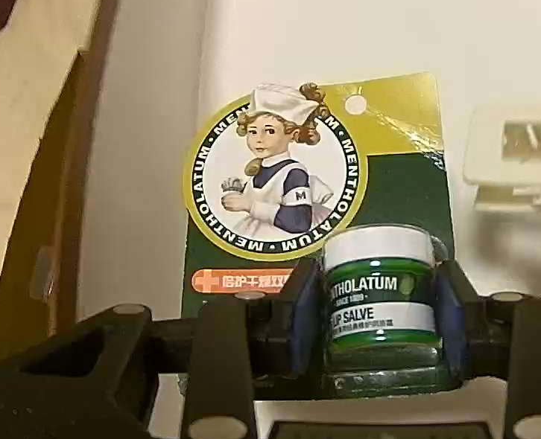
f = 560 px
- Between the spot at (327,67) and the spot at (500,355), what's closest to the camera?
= spot at (500,355)
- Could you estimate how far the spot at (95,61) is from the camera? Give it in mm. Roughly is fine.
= 185
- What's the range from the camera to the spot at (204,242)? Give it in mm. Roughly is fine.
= 186
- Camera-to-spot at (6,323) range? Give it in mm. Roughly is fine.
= 458
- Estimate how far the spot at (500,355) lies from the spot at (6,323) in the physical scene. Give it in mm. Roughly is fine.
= 464
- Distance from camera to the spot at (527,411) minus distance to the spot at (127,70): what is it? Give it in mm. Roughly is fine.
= -141
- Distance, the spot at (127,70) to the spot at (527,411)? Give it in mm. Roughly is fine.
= 185
